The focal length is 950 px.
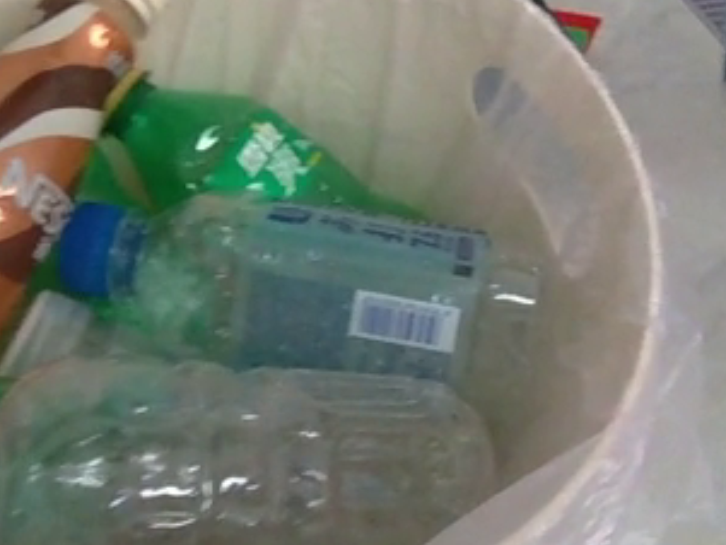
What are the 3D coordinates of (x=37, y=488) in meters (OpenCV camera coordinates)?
(-0.072, 0.048, 0.216)

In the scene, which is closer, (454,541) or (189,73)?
(454,541)

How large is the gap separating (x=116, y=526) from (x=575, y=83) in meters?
0.192

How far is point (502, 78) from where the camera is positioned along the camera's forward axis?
333 mm

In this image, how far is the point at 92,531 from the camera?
0.217 meters

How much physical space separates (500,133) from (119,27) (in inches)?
5.47

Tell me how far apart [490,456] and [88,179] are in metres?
0.191

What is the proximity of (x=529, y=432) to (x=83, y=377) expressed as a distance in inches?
4.98

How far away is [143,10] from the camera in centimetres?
33.4

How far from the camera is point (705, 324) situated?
0.649 meters

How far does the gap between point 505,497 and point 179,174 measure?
0.639 feet

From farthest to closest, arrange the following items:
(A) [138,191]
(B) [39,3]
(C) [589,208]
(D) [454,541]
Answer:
(A) [138,191], (B) [39,3], (C) [589,208], (D) [454,541]

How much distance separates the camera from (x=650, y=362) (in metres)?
0.243

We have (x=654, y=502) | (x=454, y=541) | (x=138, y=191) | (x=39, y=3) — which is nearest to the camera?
(x=454, y=541)

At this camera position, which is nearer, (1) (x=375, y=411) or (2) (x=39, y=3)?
(1) (x=375, y=411)

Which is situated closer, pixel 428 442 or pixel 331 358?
pixel 428 442

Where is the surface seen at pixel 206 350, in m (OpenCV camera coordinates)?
(-0.051, 0.025, 0.315)

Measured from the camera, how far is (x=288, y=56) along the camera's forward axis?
39.0cm

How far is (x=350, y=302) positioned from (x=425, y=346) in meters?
0.027

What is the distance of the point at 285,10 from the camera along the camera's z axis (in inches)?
14.73

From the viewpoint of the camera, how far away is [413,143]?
0.384m

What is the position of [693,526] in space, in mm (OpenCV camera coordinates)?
(194, 149, 554)

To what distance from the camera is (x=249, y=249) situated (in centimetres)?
30.1
